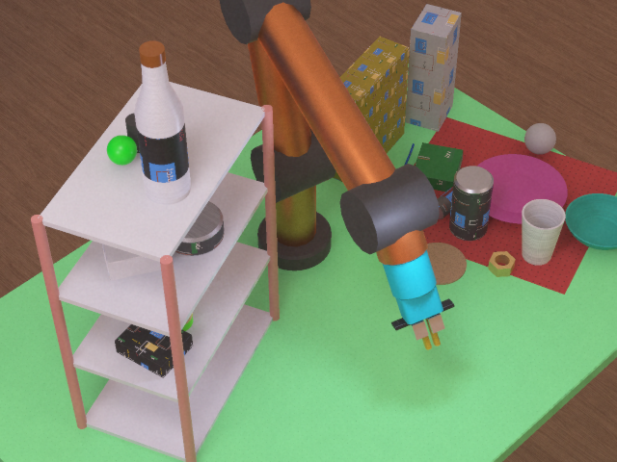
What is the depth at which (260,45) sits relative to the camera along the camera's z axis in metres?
1.991

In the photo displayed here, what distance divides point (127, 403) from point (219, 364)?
156 mm

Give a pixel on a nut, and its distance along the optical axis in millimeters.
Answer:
(503, 259), 2244 millimeters

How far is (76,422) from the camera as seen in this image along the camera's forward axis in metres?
2.014

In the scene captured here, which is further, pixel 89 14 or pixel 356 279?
pixel 89 14

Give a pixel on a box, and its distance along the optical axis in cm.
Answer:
(149, 348), 189.6 cm

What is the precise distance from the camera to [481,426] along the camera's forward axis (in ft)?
6.632

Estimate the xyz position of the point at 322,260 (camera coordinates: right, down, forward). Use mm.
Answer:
(24, 49, 2250)

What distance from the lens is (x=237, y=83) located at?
3.988 meters

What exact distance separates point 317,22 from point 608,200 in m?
2.030

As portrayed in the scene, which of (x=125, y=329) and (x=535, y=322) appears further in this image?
(x=535, y=322)

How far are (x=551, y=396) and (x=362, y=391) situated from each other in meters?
0.293

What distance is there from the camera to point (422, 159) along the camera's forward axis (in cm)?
238.6

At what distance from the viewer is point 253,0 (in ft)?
6.336

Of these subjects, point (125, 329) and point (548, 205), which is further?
point (548, 205)

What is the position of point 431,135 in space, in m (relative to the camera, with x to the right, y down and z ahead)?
(0.227, -0.177, 2.473)

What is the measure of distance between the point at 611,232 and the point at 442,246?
0.293m

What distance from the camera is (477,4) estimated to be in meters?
4.248

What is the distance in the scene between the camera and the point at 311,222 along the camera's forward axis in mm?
2213
